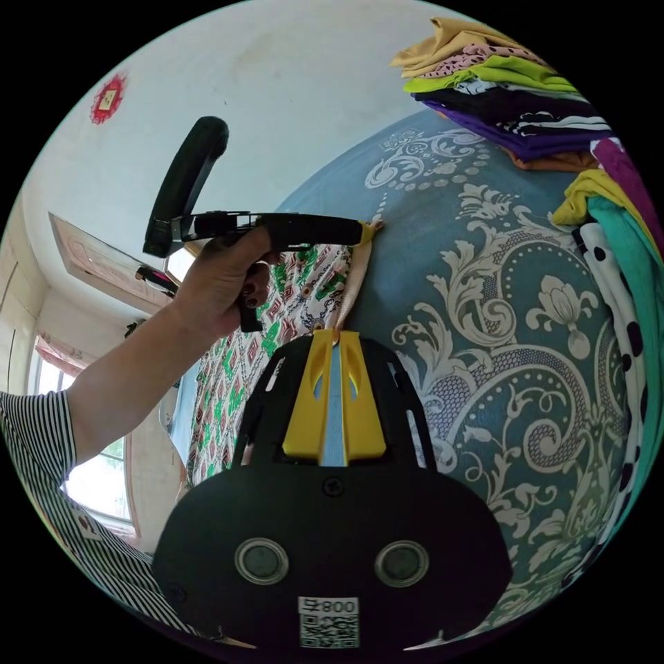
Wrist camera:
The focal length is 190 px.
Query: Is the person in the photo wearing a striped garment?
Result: Yes, the person is wearing a garment with dark and light stripes.
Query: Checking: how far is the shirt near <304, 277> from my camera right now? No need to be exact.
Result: About 0.37 meters
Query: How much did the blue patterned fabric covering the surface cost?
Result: The price of the blue patterned fabric cannot be determined from the photo.
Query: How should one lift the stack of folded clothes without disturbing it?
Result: Support the stack from underneath with both sides held level so that the folds stay in place.
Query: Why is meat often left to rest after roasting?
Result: Resting allows the juices to redistribute, so the meat stays moist when it is carved.
